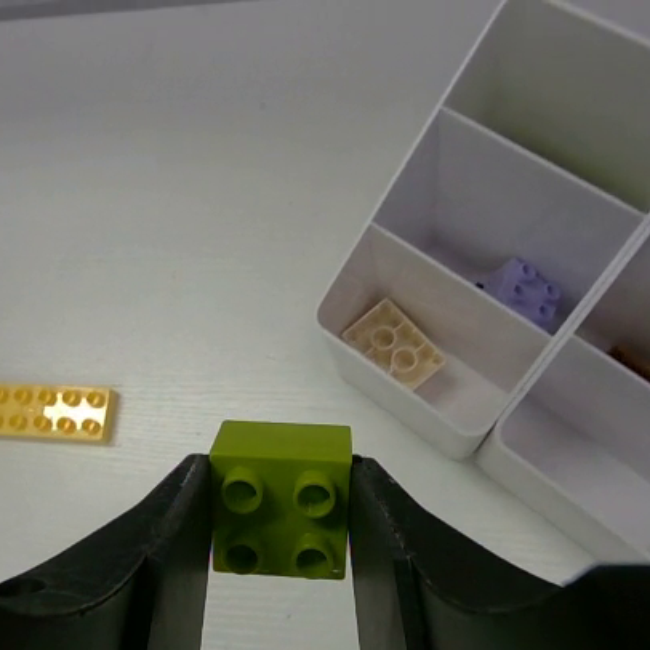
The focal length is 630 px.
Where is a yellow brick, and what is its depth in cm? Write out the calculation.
Location: (2, 409)
Endpoints: (37, 438), (40, 385)
Apparent span = sqrt((40 - 37)^2 + (438 - 385)^2) = 53 px
Real span: about 3.1 cm
Distance = focal length * real span / apparent span = 630 * 3.1 / 53 = 36.8 cm
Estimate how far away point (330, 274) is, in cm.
37.2
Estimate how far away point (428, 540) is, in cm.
9.2
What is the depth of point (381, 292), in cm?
33.5
